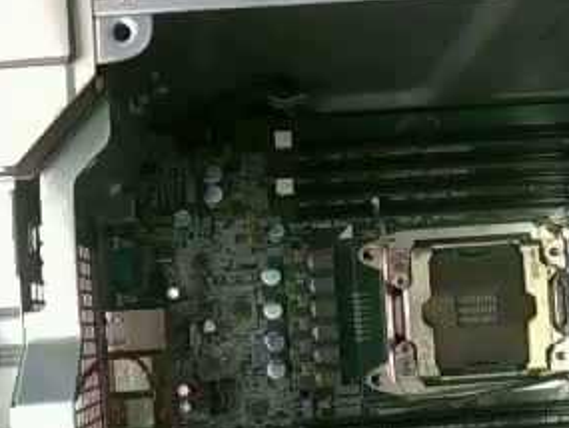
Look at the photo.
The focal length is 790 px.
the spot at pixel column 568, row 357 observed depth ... 35 cm
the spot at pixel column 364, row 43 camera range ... 27 cm
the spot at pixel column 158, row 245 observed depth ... 36 cm
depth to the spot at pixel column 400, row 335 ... 35 cm
